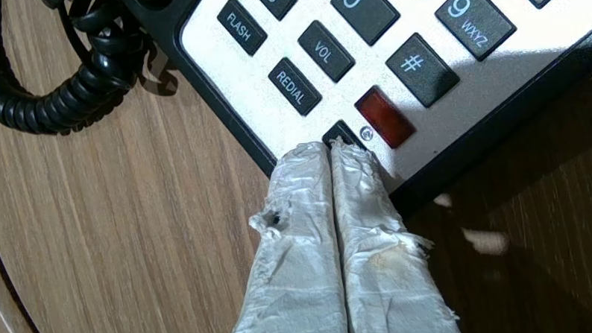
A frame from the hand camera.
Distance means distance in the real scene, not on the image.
**Question:** Please give distance of pixel <153, 164> from pixel <212, 181>. Roughly is fine.
**Answer:** 0.03 m

**Question:** Give the depth of the keypad @ <403, 15> relative to the camera. Roughly is fine.
**Answer:** 0.12 m

**Question:** In this picture, how far from the camera is pixel <223, 86>? Roughly is fine.
**Answer:** 0.14 m

**Question:** Is pixel <95, 17> nearer the camera than the red key @ <385, 116> is?
**Answer:** no

**Question:** Pixel <212, 181> nearer to the lens than pixel <103, 331>?
**Answer:** yes

